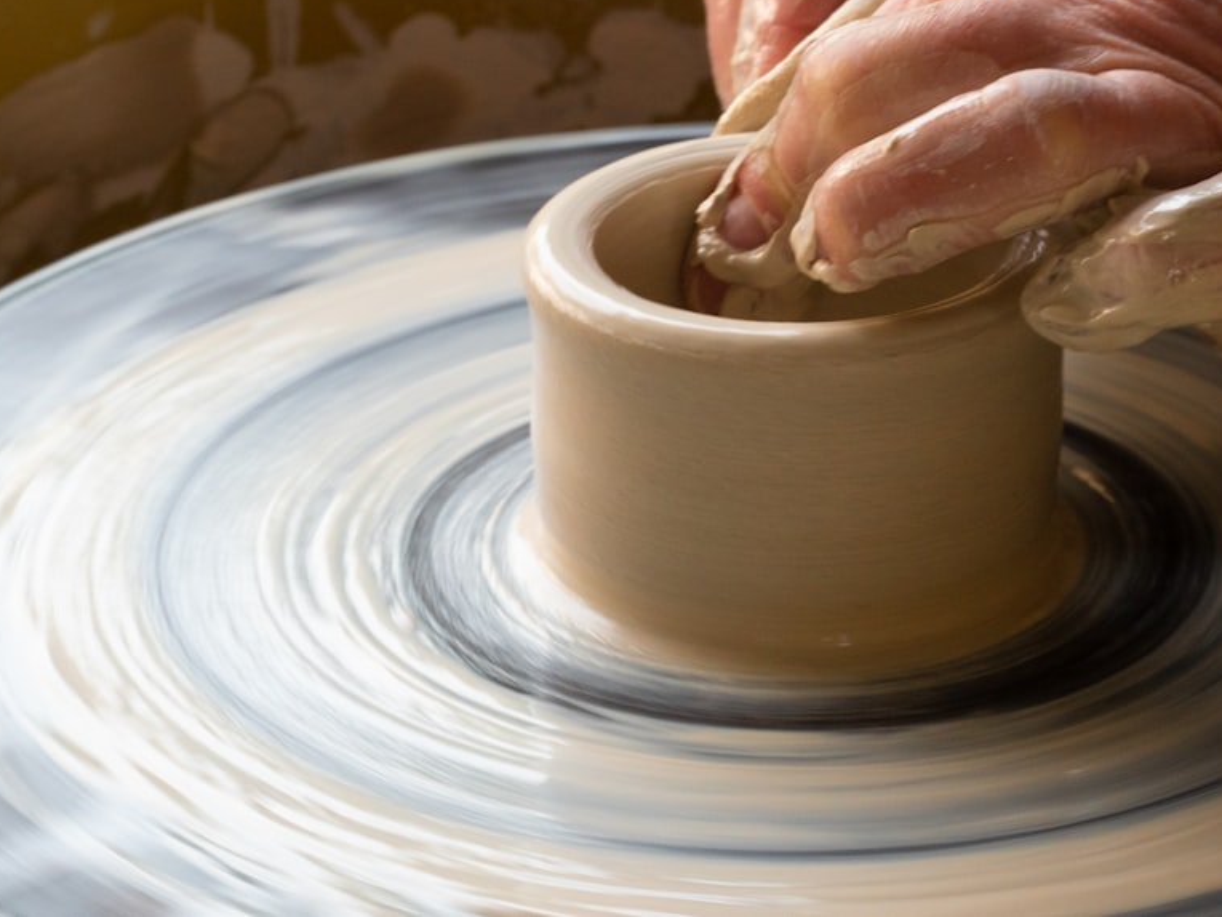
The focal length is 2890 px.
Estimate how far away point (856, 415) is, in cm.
51.1
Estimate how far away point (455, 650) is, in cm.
54.2
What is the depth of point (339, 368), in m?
0.637
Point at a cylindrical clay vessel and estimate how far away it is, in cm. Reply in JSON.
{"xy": [786, 444], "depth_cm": 51.4}
